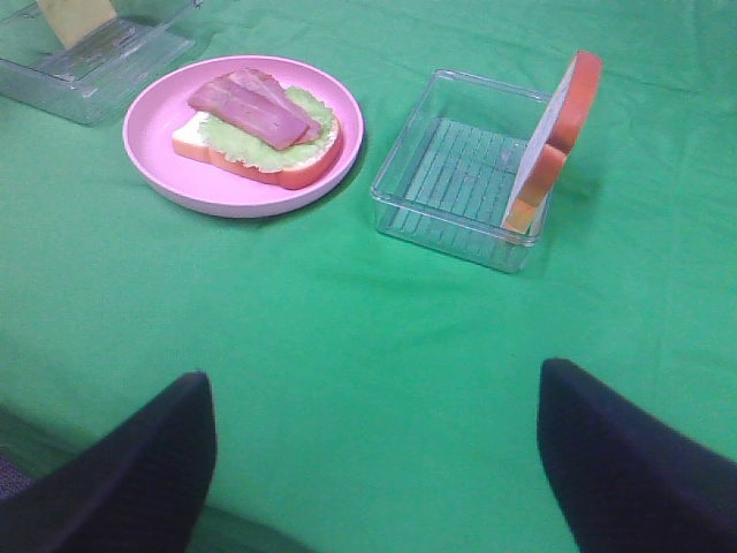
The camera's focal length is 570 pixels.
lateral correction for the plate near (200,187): 134 mm left
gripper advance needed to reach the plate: 379 mm
